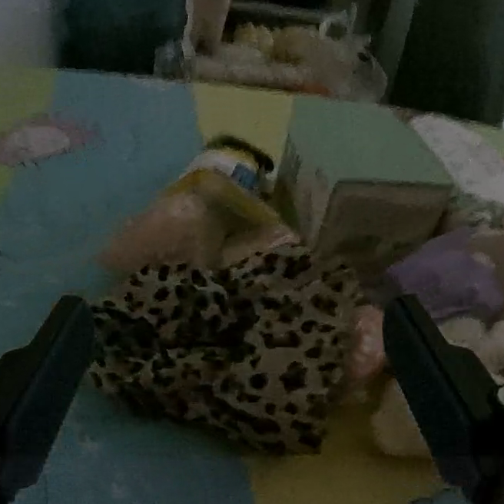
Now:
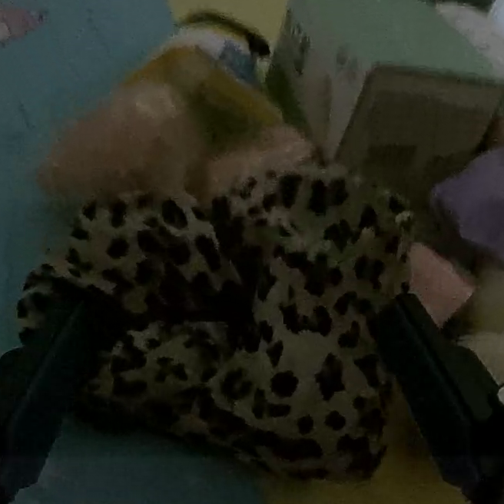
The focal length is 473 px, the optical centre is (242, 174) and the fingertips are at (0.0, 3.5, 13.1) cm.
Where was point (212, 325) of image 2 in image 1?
[219, 349]
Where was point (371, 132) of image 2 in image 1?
[340, 228]
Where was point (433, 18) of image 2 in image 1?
[403, 134]
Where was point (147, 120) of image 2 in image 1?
[179, 220]
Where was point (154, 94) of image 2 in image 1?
[184, 201]
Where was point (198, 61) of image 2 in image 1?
[215, 178]
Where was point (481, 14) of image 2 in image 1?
[461, 119]
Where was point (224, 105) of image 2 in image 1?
[235, 209]
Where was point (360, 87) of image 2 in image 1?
[328, 197]
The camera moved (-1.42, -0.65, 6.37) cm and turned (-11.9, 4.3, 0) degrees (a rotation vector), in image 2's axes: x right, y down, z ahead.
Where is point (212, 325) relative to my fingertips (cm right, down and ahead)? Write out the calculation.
Same point in image 1: (219, 349)
Lens distortion: too large to triangulate
Estimated depth ≈ 10.7 cm
Right of the camera ≈ -0.7 cm
Down from the camera ≈ 3.6 cm
Offset = (right, down, depth) − fingertips = (-0.7, 3.6, 10.7) − (0.0, 3.5, 13.1) = (-0.7, 0.1, -2.4) cm
Between the fingers? yes
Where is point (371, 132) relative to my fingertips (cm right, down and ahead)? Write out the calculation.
Same point in image 1: (340, 228)
Lens distortion: small
With the camera's turn undone = (340, 228) rotated by (11.9, -4.3, 0) degrees = (303, 129)
Parallax in x = 303 − 371 = -68 px
Pixels from centre = 303 − 242 = 61 px
Depth = (focal length × move right − pixels from centre × move ahead) ÷ parallax = (473 × (-1.42) − 61 × 6.37) ÷ (-68) = (-671.66 − 388.57) ÷ (-68) = -1060.23 ÷ (-68) = 15.6 cm
Right of the camera = (x − centre x) × depth ÷ focal length = (371 − 242) × 15.6 ÷ 473 = 4.3 cm
Down from the camera = (y − centre y) × depth ÷ focal length = (132 − 174) × 15.6 ÷ 473 = -1.4 cm
Offset = (right, down, depth) − fingertips = (4.3, -1.4, 15.6) − (0.0, 3.5, 13.1) = (4.3, -4.9, 2.5) cm
Between the fingers? no
